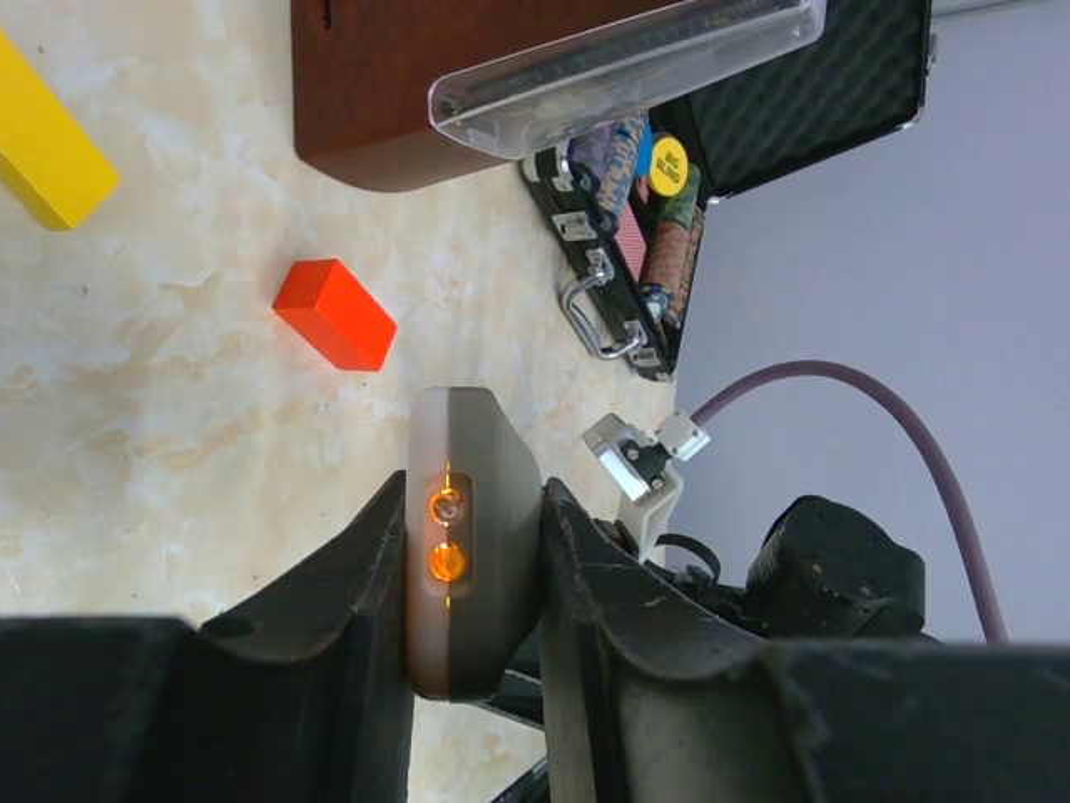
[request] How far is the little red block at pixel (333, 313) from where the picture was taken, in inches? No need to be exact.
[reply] 12 in
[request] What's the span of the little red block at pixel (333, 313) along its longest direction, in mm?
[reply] 56 mm
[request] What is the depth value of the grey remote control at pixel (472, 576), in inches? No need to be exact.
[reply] 4 in
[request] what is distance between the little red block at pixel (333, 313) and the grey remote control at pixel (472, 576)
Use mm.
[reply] 213 mm
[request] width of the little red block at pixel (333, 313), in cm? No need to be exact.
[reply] 3 cm
